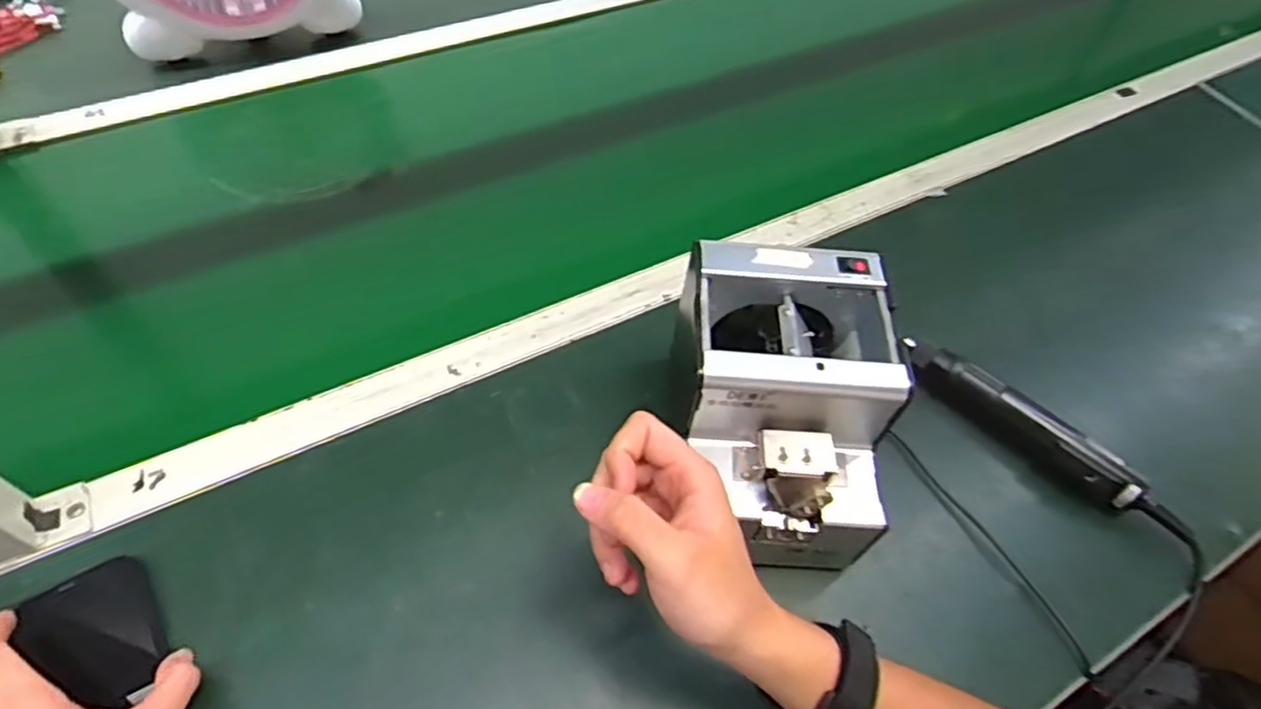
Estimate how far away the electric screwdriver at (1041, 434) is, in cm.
55.3
